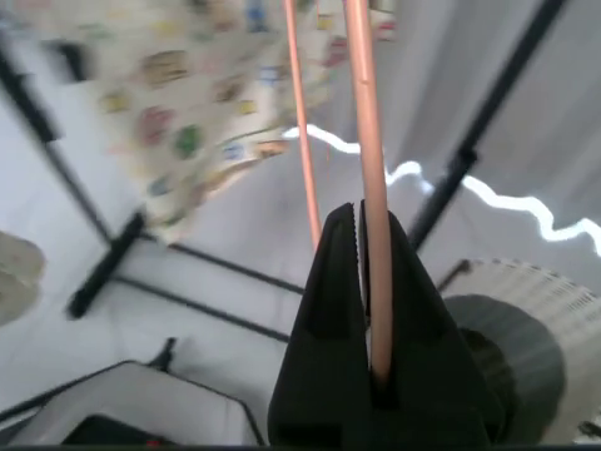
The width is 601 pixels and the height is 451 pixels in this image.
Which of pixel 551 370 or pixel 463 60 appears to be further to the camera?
pixel 463 60

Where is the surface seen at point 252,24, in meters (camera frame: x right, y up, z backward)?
(-0.053, 0.223, -0.449)

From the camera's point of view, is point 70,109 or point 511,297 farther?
point 70,109

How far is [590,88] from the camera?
0.97m

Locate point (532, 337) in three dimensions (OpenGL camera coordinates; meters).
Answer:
(0.524, -0.253, -0.877)

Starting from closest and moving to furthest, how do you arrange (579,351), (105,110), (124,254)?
1. (105,110)
2. (579,351)
3. (124,254)

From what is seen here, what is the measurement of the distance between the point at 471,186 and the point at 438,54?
0.53 meters

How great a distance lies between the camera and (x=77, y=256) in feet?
3.85

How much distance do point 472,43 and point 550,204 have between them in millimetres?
669

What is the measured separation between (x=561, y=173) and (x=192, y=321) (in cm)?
119.2

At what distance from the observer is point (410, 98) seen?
3.872ft

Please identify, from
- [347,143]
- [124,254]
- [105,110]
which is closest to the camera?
[105,110]

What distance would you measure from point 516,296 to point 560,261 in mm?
616

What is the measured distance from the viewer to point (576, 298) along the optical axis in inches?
30.72

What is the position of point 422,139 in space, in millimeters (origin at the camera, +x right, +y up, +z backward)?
(400, 282, -1303)

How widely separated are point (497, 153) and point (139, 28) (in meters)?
1.17

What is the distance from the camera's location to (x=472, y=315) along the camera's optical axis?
92.5cm

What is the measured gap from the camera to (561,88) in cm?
99.9

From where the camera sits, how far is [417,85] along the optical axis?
1.13 meters

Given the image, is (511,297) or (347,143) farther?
(347,143)

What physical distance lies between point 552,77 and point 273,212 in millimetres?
860

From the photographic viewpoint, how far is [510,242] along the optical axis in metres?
1.32

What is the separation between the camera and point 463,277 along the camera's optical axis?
2.568ft
